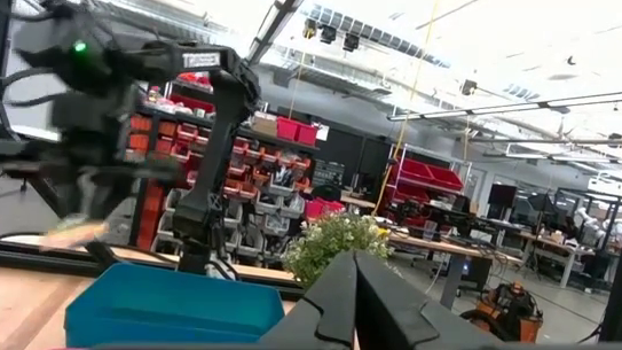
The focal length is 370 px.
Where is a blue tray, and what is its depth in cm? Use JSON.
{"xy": [147, 304], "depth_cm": 56.0}
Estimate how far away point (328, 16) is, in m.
3.841
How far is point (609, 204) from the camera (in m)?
4.749
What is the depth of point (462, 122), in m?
4.907
